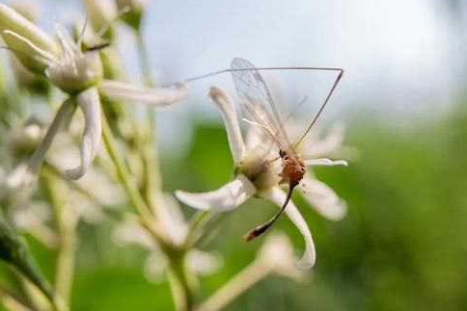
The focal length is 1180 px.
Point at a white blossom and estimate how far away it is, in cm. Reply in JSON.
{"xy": [264, 179], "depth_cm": 14.9}
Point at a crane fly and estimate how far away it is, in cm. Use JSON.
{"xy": [271, 123], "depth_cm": 15.1}
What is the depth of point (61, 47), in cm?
15.6
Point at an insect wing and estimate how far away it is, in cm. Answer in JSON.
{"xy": [258, 100], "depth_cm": 14.8}
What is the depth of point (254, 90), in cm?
14.7
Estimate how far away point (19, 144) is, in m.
0.164
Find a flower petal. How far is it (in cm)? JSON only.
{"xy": [89, 131], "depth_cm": 14.5}
